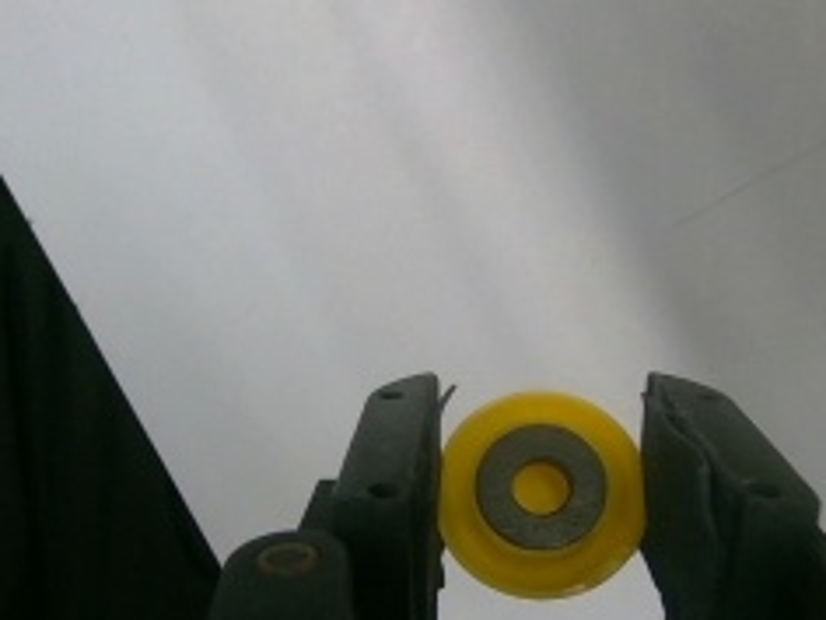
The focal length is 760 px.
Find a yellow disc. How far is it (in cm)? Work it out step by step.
Position in the image: (572, 499)
Edge pixels: (540, 394), (540, 597)
Size in the image = 597 − 394 = 203 px
Physical size ≈ 2.4 cm
Distance = focal length × physical size / size in the image = 760 × 2.4 / 203 = 9.0 cm
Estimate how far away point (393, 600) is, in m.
0.076
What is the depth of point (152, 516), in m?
0.343
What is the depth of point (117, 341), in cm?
29.4
